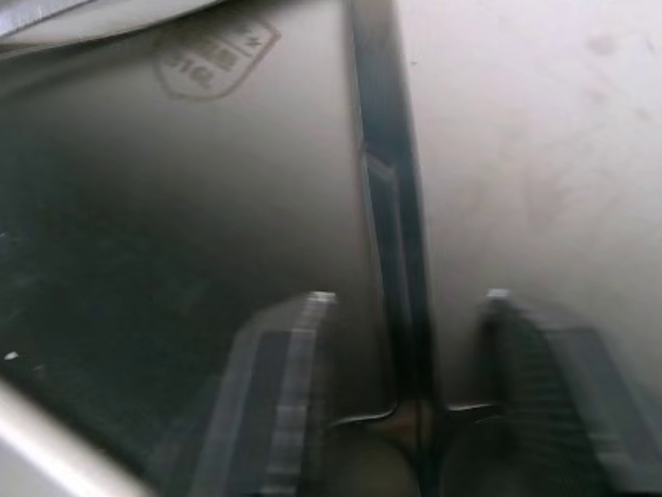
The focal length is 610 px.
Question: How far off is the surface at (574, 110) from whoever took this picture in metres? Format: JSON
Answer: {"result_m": 0.117}

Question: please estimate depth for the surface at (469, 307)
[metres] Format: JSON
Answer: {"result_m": 0.103}

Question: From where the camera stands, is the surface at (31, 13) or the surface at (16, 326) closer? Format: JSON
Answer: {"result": "surface at (16, 326)"}

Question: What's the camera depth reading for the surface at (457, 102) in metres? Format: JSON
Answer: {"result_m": 0.118}

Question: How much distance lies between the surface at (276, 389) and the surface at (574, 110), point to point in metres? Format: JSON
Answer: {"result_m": 0.083}

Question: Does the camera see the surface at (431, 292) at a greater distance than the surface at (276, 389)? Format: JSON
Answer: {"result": true}

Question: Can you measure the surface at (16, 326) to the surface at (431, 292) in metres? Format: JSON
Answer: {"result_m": 0.071}

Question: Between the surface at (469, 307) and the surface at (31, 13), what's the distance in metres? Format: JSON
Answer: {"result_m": 0.106}

